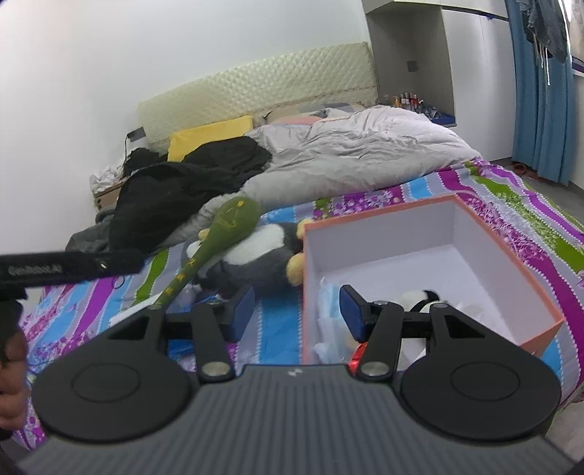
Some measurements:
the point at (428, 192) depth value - 2 ft
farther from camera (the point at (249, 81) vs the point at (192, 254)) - the point at (249, 81)
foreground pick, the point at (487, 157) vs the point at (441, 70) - the point at (441, 70)
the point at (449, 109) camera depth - 5 ft
